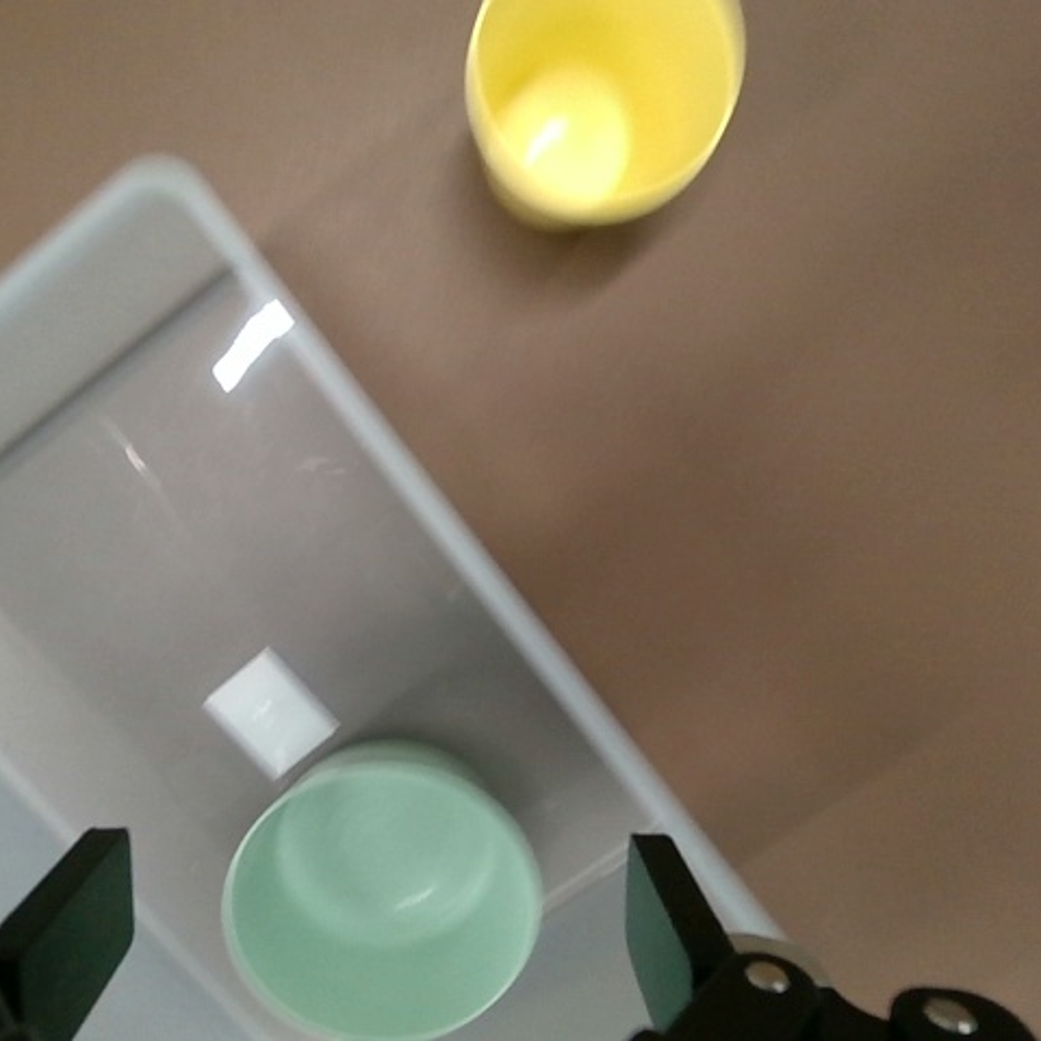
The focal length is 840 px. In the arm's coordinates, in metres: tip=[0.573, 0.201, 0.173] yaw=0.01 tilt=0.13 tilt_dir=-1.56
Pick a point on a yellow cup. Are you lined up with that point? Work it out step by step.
Yellow cup: at (599, 98)
Spot straight below the gripper: (410, 588)
Gap right in the image ≈ 0.074 m
Gap up in the image ≈ 0.183 m
Image right, in the arm's axes = (cos(yaw), sin(yaw)) = (cos(0.01), sin(0.01)) = (1.000, 0.010)
Image up, in the arm's axes = (-sin(yaw), cos(yaw)) = (-0.010, 1.000)
Move = gap right × image right + gap up × image up = 0.074 × (1.000, 0.010) + 0.183 × (-0.010, 1.000) = (0.072, 0.184) m
Target = tip + move = (0.573, 0.201) + (0.072, 0.184) = (0.645, 0.385) m
Length of the move = √(0.072² + 0.184²) = 0.198 m
Lined up (within 0.02 m)? 0.198 ≥ 0.02, so no
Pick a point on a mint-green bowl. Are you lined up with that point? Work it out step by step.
Mint-green bowl: at (382, 890)
Spot straight below the gripper: (410, 588)
Gap right in the image ≈ -0.015 m
Gap up in the image ≈ -0.136 m
Image right, in the arm's axes = (cos(yaw), sin(yaw)) = (cos(0.01), sin(0.01)) = (1.000, 0.010)
Image up, in the arm's axes = (-sin(yaw), cos(yaw)) = (-0.010, 1.000)
Move = gap right × image right + gap up × image up = -0.015 × (1.000, 0.010) + (-0.136) × (-0.010, 1.000) = (-0.014, -0.136) m
Target = tip + move = (0.573, 0.201) + (-0.014, -0.136) = (0.559, 0.065) m
Length of the move = √((-0.014)² + (-0.136)²) = 0.137 m
Lined up (within 0.02 m)? 0.137 ≥ 0.02, so no
